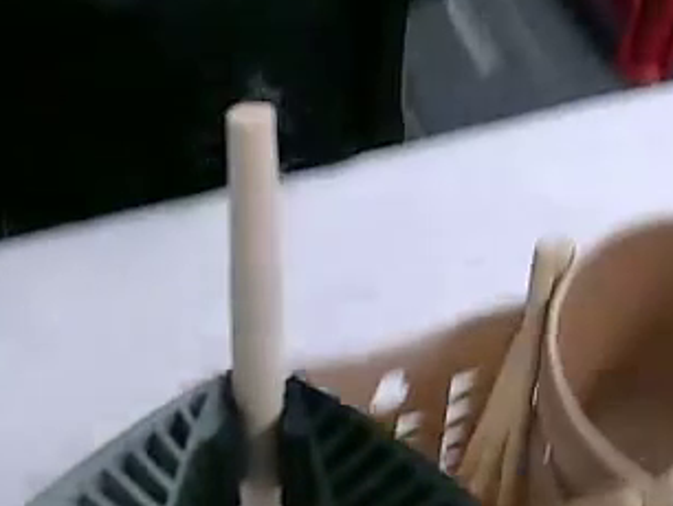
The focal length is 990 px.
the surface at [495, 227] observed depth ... 49.2 cm
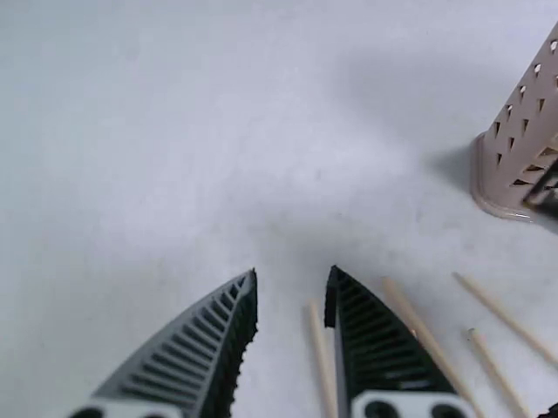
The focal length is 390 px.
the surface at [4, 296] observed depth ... 23.9 cm
